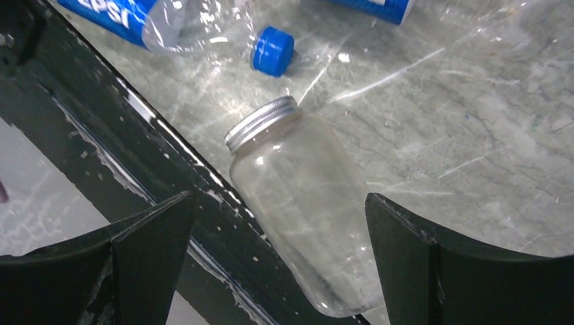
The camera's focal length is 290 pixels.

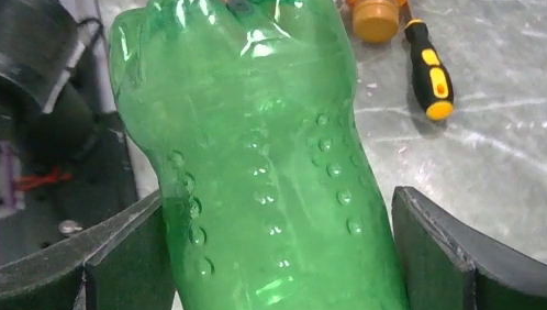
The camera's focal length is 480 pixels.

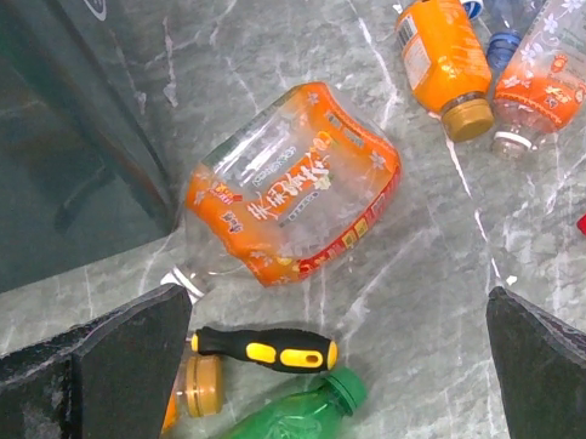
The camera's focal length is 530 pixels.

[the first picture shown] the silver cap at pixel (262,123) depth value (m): 0.163
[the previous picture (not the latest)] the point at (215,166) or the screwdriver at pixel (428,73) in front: point at (215,166)
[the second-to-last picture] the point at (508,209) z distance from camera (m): 0.339
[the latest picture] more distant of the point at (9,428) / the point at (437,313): point at (437,313)
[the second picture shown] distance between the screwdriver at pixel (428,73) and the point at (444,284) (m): 0.309
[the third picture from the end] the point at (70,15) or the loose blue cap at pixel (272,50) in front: loose blue cap at pixel (272,50)
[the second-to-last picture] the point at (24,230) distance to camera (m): 0.368
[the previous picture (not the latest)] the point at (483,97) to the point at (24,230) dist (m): 0.376
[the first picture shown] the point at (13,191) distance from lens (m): 0.309
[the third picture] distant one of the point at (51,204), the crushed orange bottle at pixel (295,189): crushed orange bottle at pixel (295,189)
